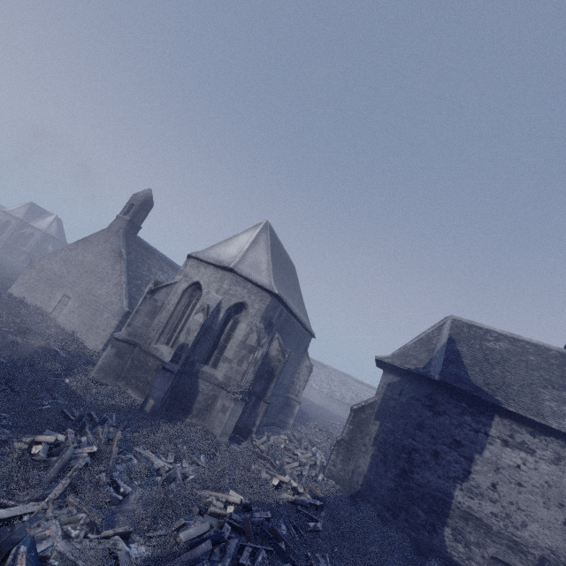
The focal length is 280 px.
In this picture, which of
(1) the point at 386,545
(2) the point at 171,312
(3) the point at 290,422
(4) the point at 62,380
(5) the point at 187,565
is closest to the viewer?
(5) the point at 187,565

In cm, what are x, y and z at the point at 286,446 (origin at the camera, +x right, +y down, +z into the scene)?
(18, 959, 1664)

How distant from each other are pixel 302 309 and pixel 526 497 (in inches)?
602

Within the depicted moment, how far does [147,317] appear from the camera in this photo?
46.5 ft

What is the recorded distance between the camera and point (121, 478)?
7.62 meters

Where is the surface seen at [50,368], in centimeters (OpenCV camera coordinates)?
(-988, 363, 1204)

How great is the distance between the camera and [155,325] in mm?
14234

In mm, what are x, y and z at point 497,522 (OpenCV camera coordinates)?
(8744, 9754, 11539)

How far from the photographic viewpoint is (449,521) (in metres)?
12.0

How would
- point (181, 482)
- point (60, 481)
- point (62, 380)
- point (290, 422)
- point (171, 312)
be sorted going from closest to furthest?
point (60, 481), point (181, 482), point (62, 380), point (171, 312), point (290, 422)

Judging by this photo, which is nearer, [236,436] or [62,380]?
[62,380]

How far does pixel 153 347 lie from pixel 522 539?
1750 centimetres

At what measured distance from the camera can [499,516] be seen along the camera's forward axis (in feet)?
38.0

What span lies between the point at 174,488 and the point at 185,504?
1.12 metres

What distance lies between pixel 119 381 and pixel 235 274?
7.50 metres

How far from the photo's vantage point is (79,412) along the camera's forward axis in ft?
30.5

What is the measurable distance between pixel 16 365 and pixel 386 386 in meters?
16.8

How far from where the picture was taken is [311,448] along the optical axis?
19.9m

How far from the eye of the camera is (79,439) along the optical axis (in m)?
7.27

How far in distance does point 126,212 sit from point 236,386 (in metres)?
19.6

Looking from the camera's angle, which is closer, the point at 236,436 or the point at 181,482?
the point at 181,482

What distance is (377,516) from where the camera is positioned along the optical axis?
1314 cm

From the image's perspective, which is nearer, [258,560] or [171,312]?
[258,560]
